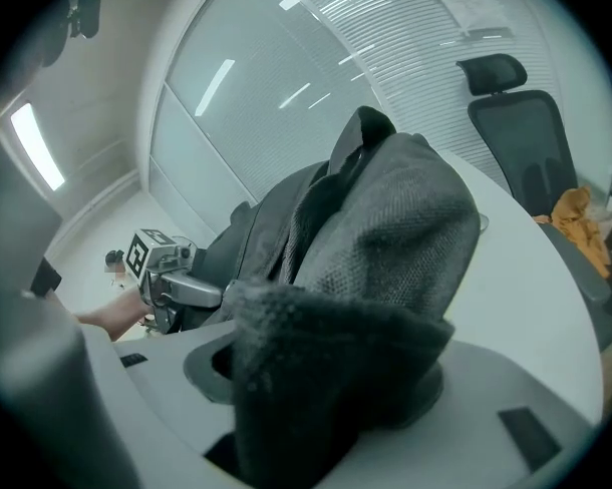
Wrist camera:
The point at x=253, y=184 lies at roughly 43 in from the camera.
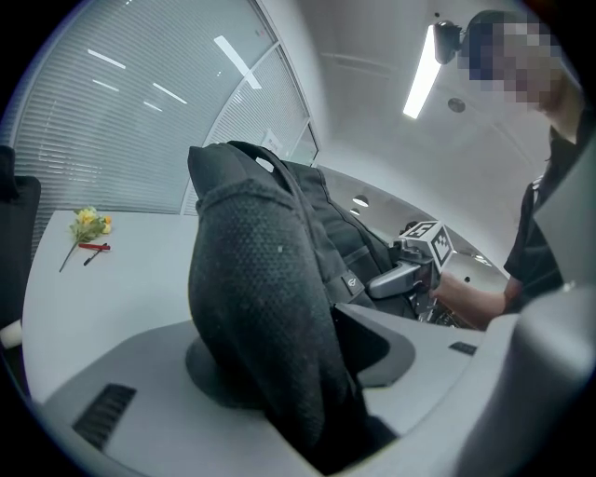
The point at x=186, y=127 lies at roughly 22 in from the camera.
